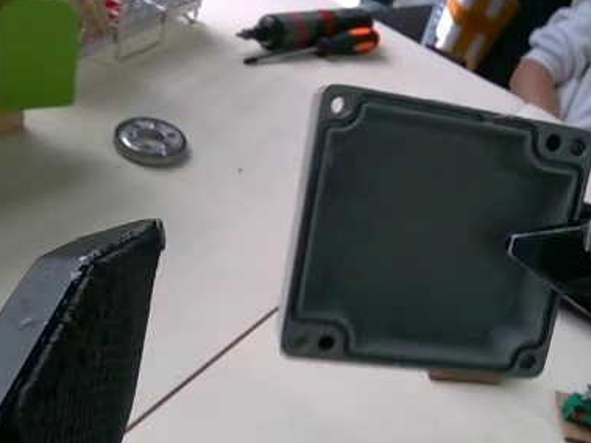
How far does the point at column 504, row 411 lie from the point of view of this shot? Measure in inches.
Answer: The distance between the lens and the point at column 504, row 411 is 12.6 inches.
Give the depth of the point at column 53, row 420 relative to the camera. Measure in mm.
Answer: Relative to the camera, the point at column 53, row 420 sits at a depth of 66 millimeters.
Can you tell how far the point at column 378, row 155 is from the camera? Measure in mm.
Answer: Along the camera's viewing axis, the point at column 378, row 155 is 145 millimeters out.
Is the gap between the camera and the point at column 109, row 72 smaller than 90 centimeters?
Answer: yes
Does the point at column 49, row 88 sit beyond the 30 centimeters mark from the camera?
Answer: yes
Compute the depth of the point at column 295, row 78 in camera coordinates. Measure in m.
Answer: The point at column 295, row 78 has a depth from the camera of 0.564 meters.
